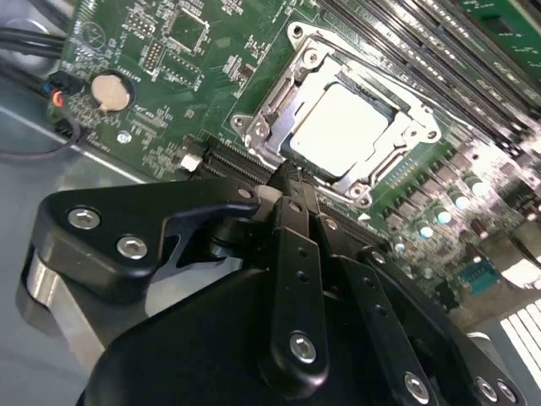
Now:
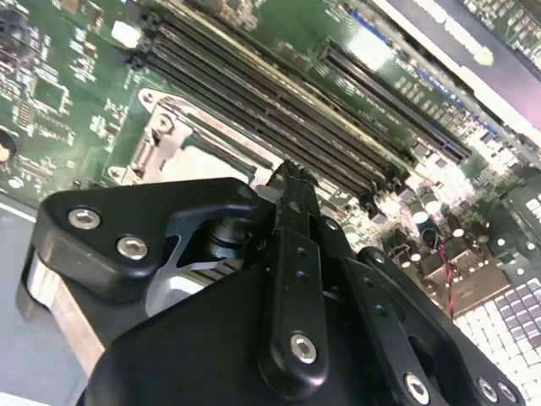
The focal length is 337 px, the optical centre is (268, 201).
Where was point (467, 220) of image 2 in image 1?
out of view
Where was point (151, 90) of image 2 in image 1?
[301, 24]
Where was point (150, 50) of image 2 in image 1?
out of view
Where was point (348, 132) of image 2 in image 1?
[498, 68]
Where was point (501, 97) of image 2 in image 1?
out of view
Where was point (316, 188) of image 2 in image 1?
[449, 134]
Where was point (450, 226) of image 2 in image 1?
out of view
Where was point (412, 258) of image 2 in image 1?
[540, 208]
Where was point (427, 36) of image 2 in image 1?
out of view
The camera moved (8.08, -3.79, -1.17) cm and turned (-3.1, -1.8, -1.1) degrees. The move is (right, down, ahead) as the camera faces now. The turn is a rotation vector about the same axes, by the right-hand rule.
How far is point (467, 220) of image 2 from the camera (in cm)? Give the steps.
Same point in image 1: out of view, so can't triangulate
Estimated depth ≈ 19.8 cm
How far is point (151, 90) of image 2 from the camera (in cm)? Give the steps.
Same point in image 1: (301, 24)
Lens distortion: small
Without the rotation = (301, 24) rotated by (3.1, 1.8, 1.1) degrees = (317, 0)
Disparity in x = 317 - 151 = 166 px
Pixels from centre = 317 - 268 = 49 px
Depth = (focal length × move right - pixels from centre × move ahead) / disparity = (337 × 8.08 - 49 × (-1.17)) / 166 = (2722.96 - (-57.33)) / 166 = 2780.29 / 166 = 16.7 cm
